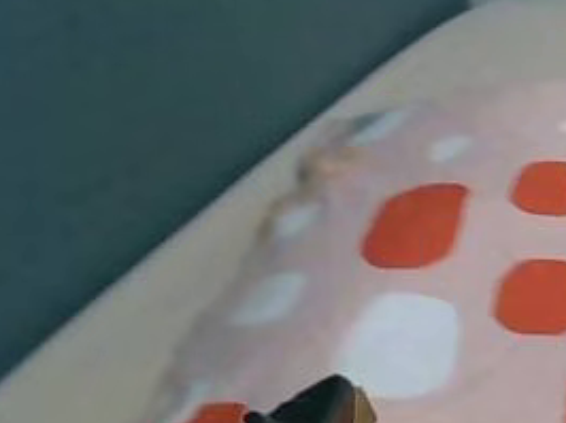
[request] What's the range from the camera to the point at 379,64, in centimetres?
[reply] About 83cm from the camera.
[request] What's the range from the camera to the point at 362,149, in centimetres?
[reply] About 48cm from the camera.
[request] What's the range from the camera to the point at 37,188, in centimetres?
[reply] About 58cm from the camera.
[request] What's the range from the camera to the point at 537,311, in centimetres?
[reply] About 33cm from the camera.
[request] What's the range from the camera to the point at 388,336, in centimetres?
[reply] About 33cm from the camera.
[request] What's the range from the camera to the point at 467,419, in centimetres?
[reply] About 29cm from the camera.
